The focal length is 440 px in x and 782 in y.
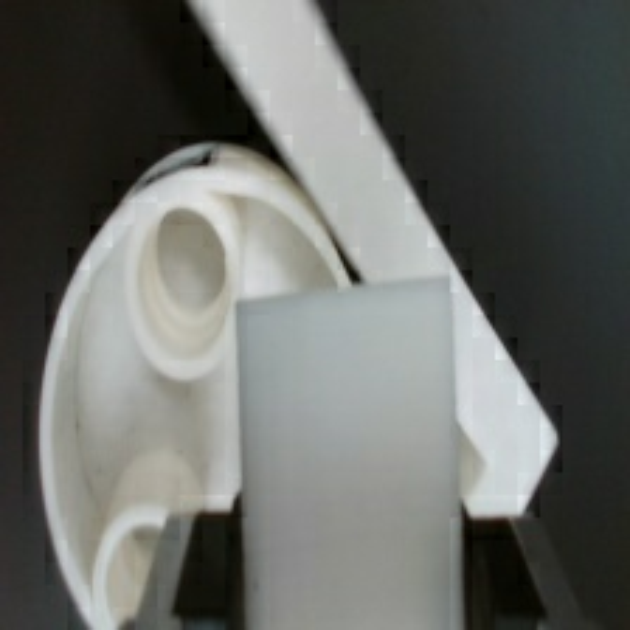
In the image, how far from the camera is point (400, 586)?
0.276 feet

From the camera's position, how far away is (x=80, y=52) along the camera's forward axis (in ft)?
0.46

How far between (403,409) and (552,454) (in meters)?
0.14

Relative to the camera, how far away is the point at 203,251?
15.3 centimetres

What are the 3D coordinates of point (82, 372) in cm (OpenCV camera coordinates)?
(-8.2, 1.2, 15.4)

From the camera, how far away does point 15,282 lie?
150 millimetres

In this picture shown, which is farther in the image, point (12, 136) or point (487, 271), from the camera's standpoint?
point (487, 271)

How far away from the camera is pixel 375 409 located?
8.4cm

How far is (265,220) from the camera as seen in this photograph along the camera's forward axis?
15.2cm

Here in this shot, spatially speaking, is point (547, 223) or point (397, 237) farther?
point (547, 223)

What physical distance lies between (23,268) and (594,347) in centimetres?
21.8

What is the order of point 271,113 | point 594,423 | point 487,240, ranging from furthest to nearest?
point 594,423
point 487,240
point 271,113

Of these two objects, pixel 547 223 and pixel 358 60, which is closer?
pixel 358 60

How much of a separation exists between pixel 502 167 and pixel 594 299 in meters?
0.05

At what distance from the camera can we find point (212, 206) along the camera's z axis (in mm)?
139

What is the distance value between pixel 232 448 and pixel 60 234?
0.234 ft

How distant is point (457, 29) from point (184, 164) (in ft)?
0.32

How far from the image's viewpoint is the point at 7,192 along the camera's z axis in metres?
0.14

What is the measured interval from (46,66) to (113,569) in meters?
0.10

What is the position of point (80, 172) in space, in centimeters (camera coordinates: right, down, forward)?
(-7.9, -2.5, 14.7)

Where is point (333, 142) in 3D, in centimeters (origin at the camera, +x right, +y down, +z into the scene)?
(0.4, -2.7, 12.9)

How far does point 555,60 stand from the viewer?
0.535ft

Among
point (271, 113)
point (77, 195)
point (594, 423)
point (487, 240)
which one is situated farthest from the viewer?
point (594, 423)
